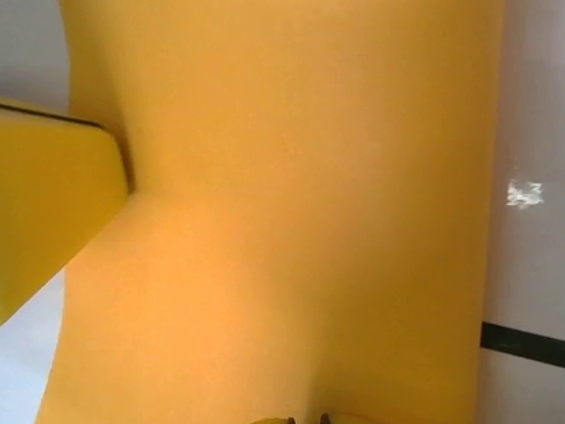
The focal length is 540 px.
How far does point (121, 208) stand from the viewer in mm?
110

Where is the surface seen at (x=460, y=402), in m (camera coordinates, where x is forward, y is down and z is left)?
(0.080, 0.029, -0.027)

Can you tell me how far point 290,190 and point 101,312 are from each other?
5.6 centimetres

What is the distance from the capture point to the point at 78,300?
12.2 centimetres

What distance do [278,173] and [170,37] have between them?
0.03m

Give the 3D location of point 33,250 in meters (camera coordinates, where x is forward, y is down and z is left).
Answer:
(0.089, 0.006, 0.041)

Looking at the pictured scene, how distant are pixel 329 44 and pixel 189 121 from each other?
0.099ft

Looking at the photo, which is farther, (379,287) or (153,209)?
(153,209)

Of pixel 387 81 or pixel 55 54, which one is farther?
pixel 55 54

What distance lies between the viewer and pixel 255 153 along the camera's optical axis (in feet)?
0.30

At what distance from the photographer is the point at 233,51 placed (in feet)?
0.31

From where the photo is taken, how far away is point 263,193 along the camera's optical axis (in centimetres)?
9.3

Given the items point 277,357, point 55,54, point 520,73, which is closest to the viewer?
point 520,73

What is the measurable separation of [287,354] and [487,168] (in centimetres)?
4.5

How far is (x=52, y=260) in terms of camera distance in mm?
93

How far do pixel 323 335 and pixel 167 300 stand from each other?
3.5 centimetres

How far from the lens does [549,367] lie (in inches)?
2.94

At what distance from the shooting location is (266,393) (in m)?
0.10

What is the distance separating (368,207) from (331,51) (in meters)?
0.03

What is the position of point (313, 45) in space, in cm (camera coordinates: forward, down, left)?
(8.6, -2.6, -0.5)

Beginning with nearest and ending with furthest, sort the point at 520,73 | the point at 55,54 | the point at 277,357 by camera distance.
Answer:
the point at 520,73 → the point at 277,357 → the point at 55,54

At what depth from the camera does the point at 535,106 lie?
7.3 centimetres

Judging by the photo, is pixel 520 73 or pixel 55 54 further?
pixel 55 54
